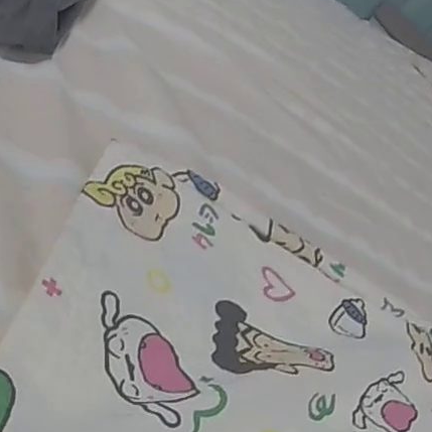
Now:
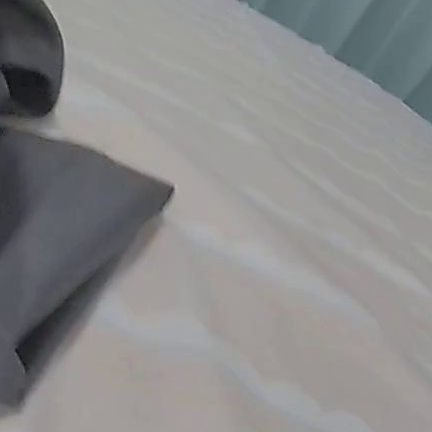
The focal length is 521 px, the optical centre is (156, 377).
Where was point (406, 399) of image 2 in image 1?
[255, 101]
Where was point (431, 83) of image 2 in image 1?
out of view
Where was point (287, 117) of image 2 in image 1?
out of view
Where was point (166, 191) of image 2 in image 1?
out of view
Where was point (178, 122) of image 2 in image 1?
out of view
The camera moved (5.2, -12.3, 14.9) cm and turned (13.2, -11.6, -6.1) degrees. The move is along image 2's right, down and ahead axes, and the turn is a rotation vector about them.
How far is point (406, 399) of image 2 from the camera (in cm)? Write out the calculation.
Match in image 1: (255, 101)
Lens distortion: too large to triangulate
Depth by eye ≈ 23.4 cm
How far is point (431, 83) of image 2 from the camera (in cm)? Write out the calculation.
Match in image 1: out of view, so can't triangulate
Depth by eye ≈ 103.0 cm
